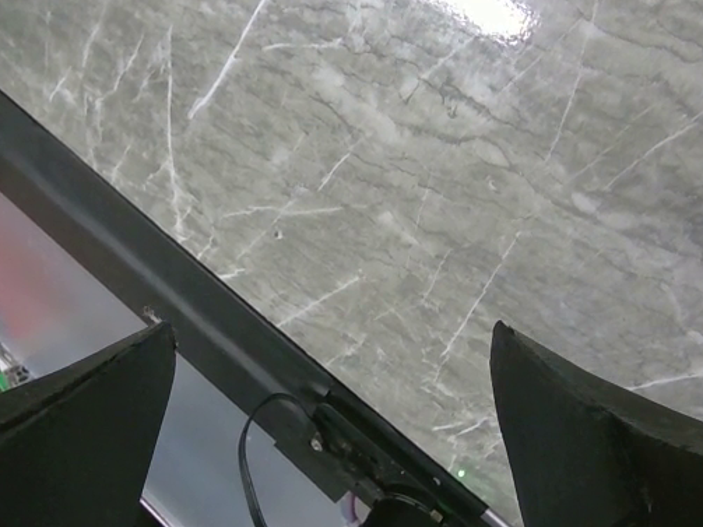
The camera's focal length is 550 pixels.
**Question:** please estimate depth for the spot at pixel (x=563, y=341)
**Answer:** 23.9 centimeters

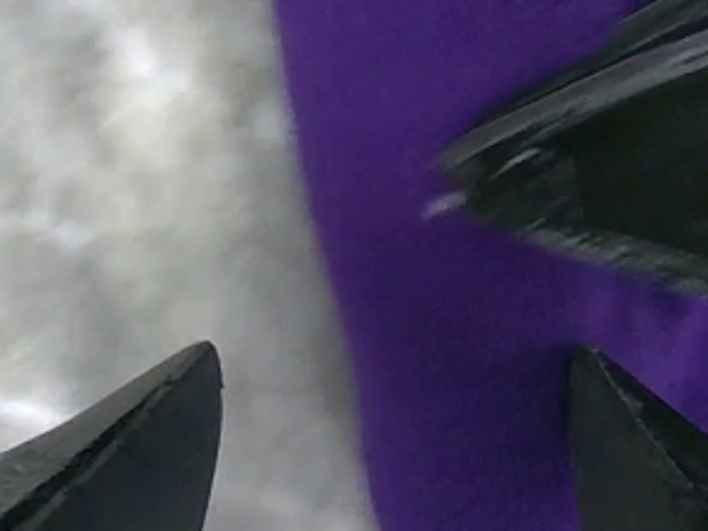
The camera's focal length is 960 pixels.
**Question:** please estimate depth for the spot at pixel (x=347, y=289)
**Answer:** 17.3 centimeters

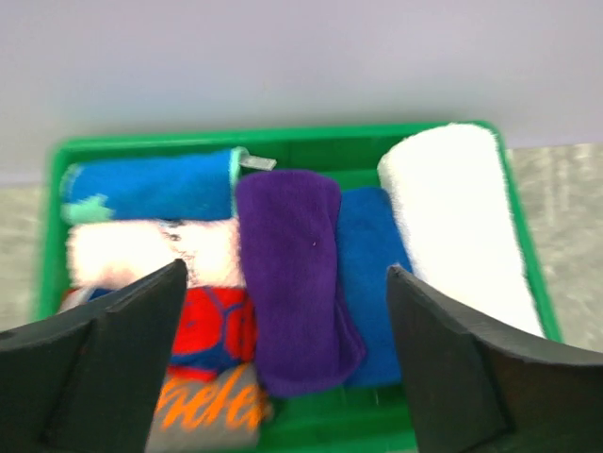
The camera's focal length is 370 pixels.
**Question:** please estimate depth for the spot at pixel (x=206, y=431)
**Answer:** 23.4 centimeters

